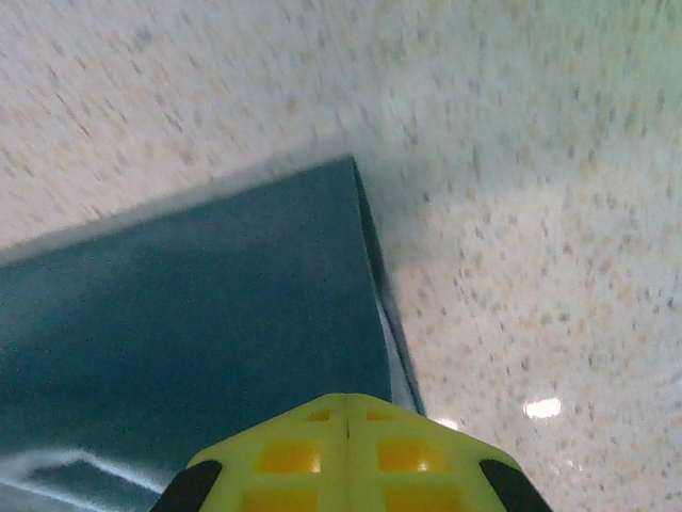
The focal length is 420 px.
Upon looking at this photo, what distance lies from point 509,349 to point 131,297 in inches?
5.71

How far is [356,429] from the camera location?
0.237ft

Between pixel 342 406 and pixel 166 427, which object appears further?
pixel 166 427

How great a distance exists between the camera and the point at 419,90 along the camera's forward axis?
0.140 m

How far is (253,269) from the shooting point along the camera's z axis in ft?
0.506

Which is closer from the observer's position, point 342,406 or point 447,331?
point 342,406

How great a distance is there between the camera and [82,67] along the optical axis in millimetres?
151

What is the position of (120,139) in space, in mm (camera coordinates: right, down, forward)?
(-83, -45, 154)

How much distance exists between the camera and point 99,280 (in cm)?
16.4

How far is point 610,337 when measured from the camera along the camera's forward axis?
14.6 cm

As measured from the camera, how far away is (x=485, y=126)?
13.9 centimetres

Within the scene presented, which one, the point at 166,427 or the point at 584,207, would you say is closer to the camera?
the point at 584,207

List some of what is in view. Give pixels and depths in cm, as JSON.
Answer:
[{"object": "t-shirt", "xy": [192, 309], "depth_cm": 15.9}]

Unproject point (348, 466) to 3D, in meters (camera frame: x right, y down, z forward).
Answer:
(0.001, 0.031, 0.061)

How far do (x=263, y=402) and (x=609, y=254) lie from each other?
134 millimetres

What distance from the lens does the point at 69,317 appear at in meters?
0.167

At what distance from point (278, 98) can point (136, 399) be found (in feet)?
0.423

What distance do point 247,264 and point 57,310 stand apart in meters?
0.084
